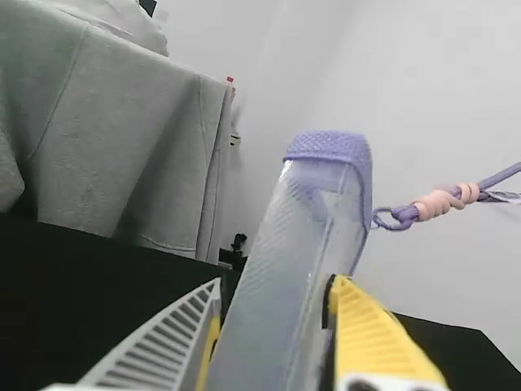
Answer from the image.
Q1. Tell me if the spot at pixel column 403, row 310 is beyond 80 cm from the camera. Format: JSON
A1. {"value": true}

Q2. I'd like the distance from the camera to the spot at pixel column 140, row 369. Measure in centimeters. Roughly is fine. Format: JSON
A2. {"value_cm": 8}

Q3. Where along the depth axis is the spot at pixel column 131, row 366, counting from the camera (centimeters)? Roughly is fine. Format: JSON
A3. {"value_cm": 8}

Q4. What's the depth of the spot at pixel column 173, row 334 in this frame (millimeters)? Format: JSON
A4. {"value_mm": 93}

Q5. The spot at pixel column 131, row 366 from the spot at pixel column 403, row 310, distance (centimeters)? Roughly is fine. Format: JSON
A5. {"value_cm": 113}

